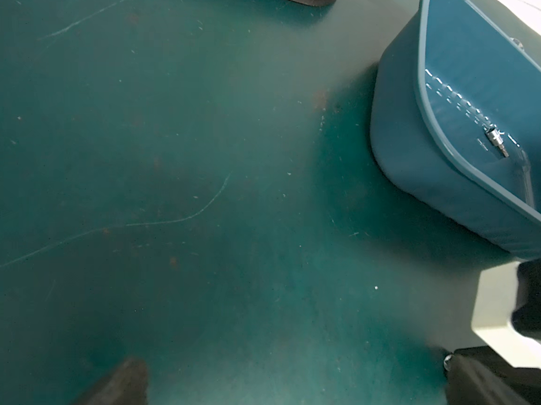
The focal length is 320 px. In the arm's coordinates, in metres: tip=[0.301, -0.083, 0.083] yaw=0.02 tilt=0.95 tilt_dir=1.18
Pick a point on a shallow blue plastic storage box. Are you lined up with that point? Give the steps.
Shallow blue plastic storage box: at (458, 84)
Spot straight below the gripper: (229, 361)
Error right in the image ≈ 0.207 m
Error up in the image ≈ 0.224 m
Image right, in the arm's axes = (cos(yaw), sin(yaw)) = (cos(0.02), sin(0.02)) = (1.000, 0.020)
Image up, in the arm's axes = (-sin(yaw), cos(yaw)) = (-0.020, 1.000)
Move = error right × image right + error up × image up = 0.207 × (1.000, 0.020) + 0.224 × (-0.020, 1.000) = (0.203, 0.228) m
Goal = tip + move = (0.301, -0.083) + (0.203, 0.228) = (0.504, 0.145) m
Distance to move = √(0.203² + 0.228²) = 0.305 m
Lined up (within 0.02 m)? 0.305 ≥ 0.02, so no
